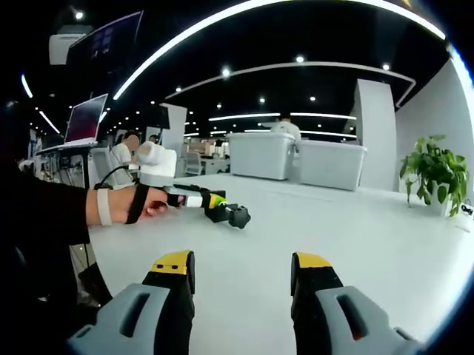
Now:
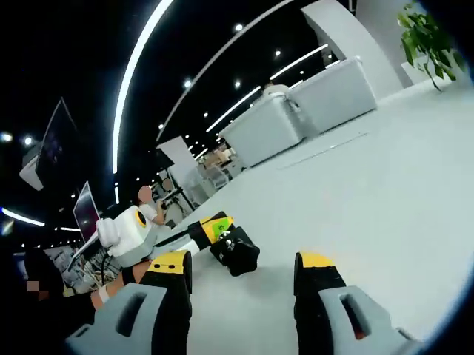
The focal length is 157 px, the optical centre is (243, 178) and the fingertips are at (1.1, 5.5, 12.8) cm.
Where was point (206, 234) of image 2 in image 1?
[210, 199]
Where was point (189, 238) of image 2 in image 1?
[199, 195]
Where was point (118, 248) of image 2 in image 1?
[152, 168]
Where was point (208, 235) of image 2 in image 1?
[211, 201]
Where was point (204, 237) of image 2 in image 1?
[208, 200]
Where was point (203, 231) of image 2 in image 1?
[210, 196]
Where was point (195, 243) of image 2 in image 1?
[201, 200]
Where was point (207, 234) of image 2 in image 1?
[211, 199]
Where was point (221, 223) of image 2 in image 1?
[221, 197]
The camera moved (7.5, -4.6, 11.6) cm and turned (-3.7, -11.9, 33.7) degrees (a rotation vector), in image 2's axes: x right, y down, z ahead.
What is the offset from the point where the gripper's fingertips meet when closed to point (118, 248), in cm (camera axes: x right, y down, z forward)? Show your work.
Same point in image 1: (152, 168)
Lens distortion: too large to triangulate
Depth by eye ≈ 13.8 cm
Right of the camera ≈ -16.0 cm
Down from the camera ≈ 9.0 cm
From the fingertips = (right, down, depth) − fingertips = (-16.0, 9.0, 13.8) − (1.1, 5.5, 12.8) = (-17.1, 3.5, 1.0) cm
Between the fingers? no
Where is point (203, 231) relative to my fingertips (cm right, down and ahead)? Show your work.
Same point in image 1: (210, 196)
Lens distortion: small
With the camera's turn undone = (210, 196) rotated by (3.7, 11.9, -33.7) degrees = (254, 192)
Shift in x = 254 − 203 = 51 px
Pixels from centre = 254 − 243 = 11 px
Depth = (focal length × move right − pixels from centre × move ahead) ÷ shift = (157 × 7.5 − 11 × 11.6) ÷ 51 = (1177.5 − 127.6) ÷ 51 = 1049.9 ÷ 51 = 20.6 cm
Right of the camera ≈ -5.6 cm
Down from the camera ≈ 7.4 cm
From the fingertips = (right, down, depth) − fingertips = (-5.6, 7.4, 20.6) − (1.1, 5.5, 12.8) = (-6.7, 1.9, 7.8) cm
Between the fingers? no
